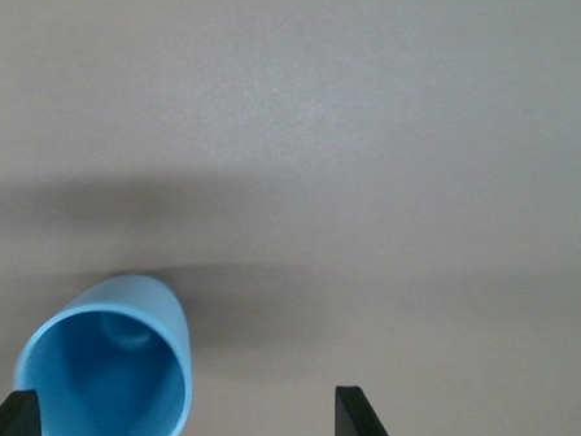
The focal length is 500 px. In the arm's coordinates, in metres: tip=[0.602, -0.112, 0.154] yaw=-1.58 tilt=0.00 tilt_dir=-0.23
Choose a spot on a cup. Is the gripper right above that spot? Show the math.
Cup: at (108, 388)
Spot straight below the gripper: (201, 282)
Offset right in the image ≈ -0.051 m
Offset up in the image ≈ -0.048 m
Image right, in the arm's axes = (cos(yaw), sin(yaw)) = (cos(-1.58), sin(-1.58)) = (-0.009, -1.000)
Image up, in the arm's axes = (-sin(yaw), cos(yaw)) = (1.000, -0.009)
Move = offset right × image right + offset up × image up = -0.051 × (-0.009, -1.000) + (-0.048) × (1.000, -0.009) = (-0.048, 0.051) m
Target = tip + move = (0.602, -0.112) + (-0.048, 0.051) = (0.554, -0.061) m
Distance to move = √((-0.048)² + 0.051²) = 0.070 m
Lined up (within 0.02 m)? 0.070 ≥ 0.02, so no
